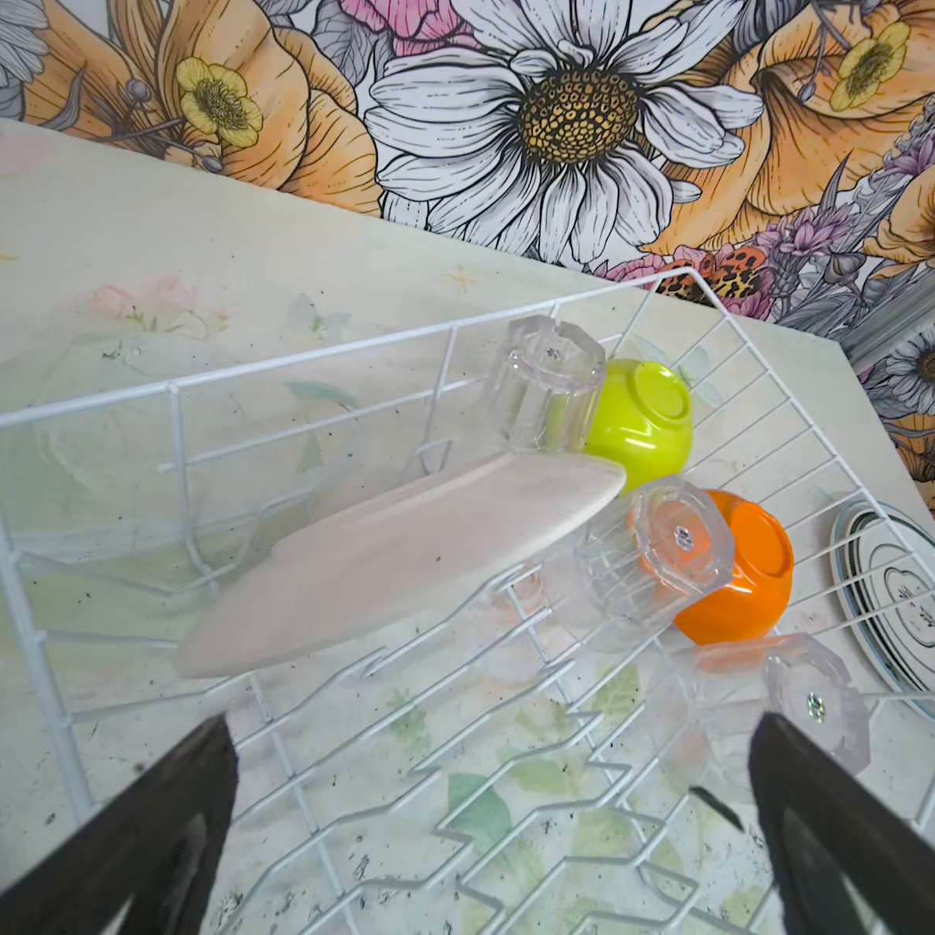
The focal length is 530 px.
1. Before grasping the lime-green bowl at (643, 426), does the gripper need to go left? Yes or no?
no
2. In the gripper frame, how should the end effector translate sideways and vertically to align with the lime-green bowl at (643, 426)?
4.3 inches to the right, then 2.6 inches down
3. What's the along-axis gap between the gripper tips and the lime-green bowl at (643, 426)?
11.0 inches
